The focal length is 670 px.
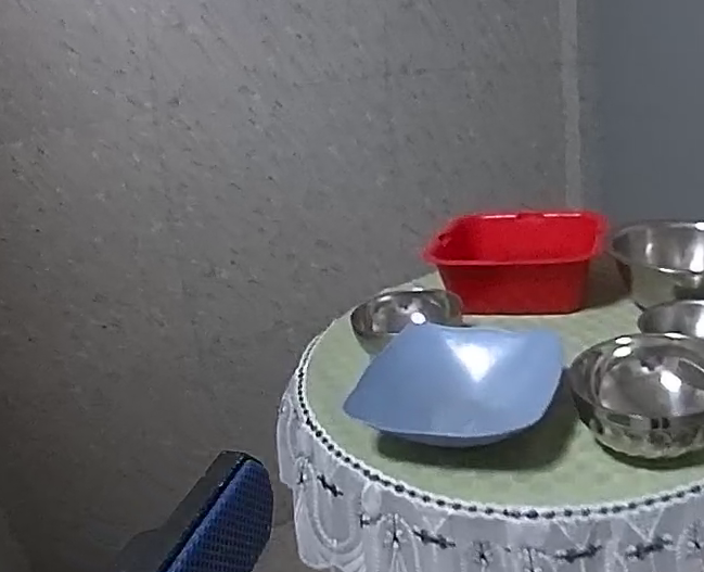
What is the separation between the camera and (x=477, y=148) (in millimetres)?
2052

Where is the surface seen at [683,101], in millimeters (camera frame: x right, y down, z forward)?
(886, -510, 1632)

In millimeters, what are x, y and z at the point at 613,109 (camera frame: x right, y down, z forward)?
(806, -562, 1961)

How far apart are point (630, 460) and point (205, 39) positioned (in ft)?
4.912

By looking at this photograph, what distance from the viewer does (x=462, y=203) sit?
6.857ft

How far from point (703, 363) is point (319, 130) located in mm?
1421

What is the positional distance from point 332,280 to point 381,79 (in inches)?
23.50

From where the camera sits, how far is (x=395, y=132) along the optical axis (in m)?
1.942

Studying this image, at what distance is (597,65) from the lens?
6.505ft

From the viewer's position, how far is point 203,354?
1.938m

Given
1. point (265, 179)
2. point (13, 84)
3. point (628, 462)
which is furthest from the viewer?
point (265, 179)

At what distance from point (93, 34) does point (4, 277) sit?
0.660 metres

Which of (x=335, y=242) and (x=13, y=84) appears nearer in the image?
(x=13, y=84)

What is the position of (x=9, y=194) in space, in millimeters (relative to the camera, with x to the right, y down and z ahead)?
(-924, -217, 1613)

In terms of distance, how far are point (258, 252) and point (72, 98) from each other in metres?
0.679

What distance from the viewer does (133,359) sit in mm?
1868

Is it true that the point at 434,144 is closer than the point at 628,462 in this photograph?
No

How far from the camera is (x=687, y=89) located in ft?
5.287

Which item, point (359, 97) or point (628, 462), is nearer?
point (628, 462)

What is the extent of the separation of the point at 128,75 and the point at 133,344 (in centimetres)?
71.9

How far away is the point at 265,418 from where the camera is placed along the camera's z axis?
6.759 feet

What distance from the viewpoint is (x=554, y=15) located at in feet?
6.564

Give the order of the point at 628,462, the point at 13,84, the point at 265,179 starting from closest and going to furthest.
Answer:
the point at 628,462 → the point at 13,84 → the point at 265,179
